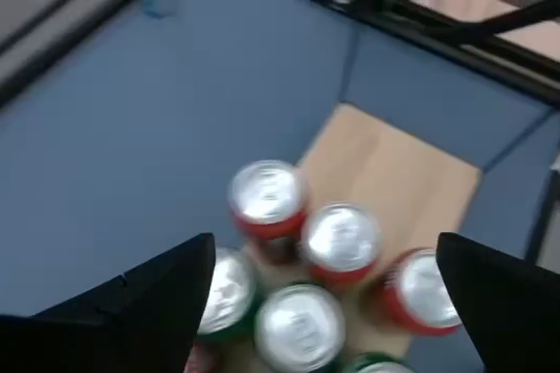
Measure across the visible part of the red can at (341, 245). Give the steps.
True span: about 6.0 cm
Edge pixels: (304, 227), (375, 262)
Apparent span = sqrt((375 - 304)^2 + (262 - 227)^2) = 79 px
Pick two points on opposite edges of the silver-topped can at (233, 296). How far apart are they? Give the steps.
True span: about 6.3 cm
Edge pixels: (224, 341), (243, 253)
Apparent span = sqrt((243 - 224)^2 + (341 - 253)^2) = 90 px
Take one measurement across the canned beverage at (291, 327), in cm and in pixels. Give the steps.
True span: about 6.1 cm
Edge pixels: (256, 327), (344, 327)
Apparent span = 344 - 256 = 88 px
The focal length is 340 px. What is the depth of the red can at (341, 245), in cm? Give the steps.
Distance from the camera = focal length * true span / apparent span = 340 * 6.0 / 79 = 25.8 cm
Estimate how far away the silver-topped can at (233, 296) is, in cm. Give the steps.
Distance from the camera = focal length * true span / apparent span = 340 * 6.3 / 90 = 23.8 cm
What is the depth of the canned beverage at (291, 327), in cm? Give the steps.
Distance from the camera = focal length * true span / apparent span = 340 * 6.1 / 88 = 23.6 cm
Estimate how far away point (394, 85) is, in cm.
53.0
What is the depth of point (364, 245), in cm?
25.7
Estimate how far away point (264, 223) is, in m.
0.26
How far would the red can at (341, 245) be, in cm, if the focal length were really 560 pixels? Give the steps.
Distance from the camera = focal length * true span / apparent span = 560 * 6.0 / 79 = 42.5 cm
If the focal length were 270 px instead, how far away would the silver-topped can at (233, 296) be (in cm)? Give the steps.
Distance from the camera = focal length * true span / apparent span = 270 * 6.3 / 90 = 18.9 cm
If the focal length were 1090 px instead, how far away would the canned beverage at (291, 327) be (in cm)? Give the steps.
Distance from the camera = focal length * true span / apparent span = 1090 * 6.1 / 88 = 75.6 cm
